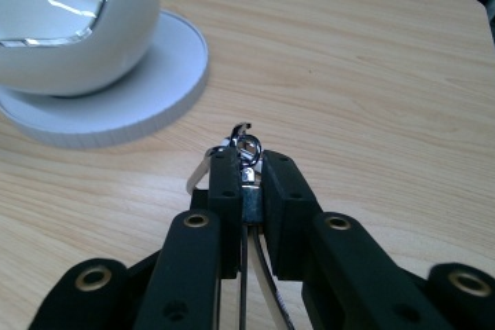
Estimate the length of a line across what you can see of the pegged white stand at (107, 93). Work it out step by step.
Real size ≈ 14.9 cm
Endpoints: (21, 130), (207, 51)
Size in the image = √((207 - 21)² + (130 - 51)²) = 202 px
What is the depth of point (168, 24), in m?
0.271
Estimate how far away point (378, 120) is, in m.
0.221
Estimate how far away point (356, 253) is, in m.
0.061
